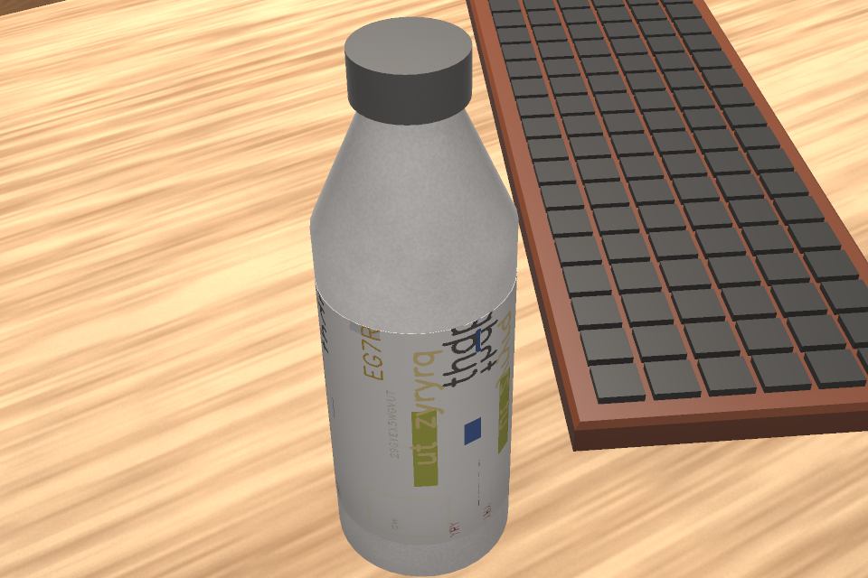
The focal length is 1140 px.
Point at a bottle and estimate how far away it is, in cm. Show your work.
Position in the image: (417, 306)
Opposite edges: (316, 297), (515, 297)
Size in pixels = 515 − 316 = 199 px
Real size ≈ 5.2 cm
Depth = focal length × real size / size in pixels = 1140 × 5.2 / 199 = 29.8 cm
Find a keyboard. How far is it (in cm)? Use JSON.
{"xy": [671, 229], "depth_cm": 46.1}
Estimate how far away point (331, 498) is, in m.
0.373
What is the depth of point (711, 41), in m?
0.588
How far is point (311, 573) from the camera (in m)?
0.350
